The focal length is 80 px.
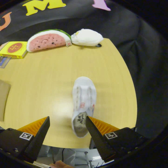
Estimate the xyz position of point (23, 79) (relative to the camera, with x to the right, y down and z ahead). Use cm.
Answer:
(-30.9, -3.0, 29.6)

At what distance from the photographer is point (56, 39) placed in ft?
1.115

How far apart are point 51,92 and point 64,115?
121 mm

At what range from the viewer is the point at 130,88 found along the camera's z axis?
32.2cm

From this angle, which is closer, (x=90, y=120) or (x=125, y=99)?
(x=90, y=120)

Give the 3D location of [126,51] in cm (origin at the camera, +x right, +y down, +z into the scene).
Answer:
(56.7, -45.8, 74.2)

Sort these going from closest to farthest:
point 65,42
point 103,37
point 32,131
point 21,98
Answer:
1. point 32,131
2. point 21,98
3. point 65,42
4. point 103,37

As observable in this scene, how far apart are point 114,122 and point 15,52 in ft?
2.443

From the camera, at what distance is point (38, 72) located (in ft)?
1.061

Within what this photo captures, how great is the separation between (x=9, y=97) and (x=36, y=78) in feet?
0.687

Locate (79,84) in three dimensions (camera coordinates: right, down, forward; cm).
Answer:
(-1.7, 0.0, 25.9)

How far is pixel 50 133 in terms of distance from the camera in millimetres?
202

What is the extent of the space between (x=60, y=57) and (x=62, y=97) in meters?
0.257

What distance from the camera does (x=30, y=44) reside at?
0.308 m

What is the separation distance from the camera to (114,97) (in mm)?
294

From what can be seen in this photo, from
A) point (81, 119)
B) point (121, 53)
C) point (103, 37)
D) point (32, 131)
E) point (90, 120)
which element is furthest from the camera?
point (121, 53)

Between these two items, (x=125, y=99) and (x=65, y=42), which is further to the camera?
(x=65, y=42)

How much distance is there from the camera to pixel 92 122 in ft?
0.376

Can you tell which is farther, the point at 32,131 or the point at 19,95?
the point at 19,95

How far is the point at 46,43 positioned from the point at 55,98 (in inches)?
14.25

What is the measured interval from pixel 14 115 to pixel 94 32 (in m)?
0.654

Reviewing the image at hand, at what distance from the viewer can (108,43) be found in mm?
487

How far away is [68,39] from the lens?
373mm
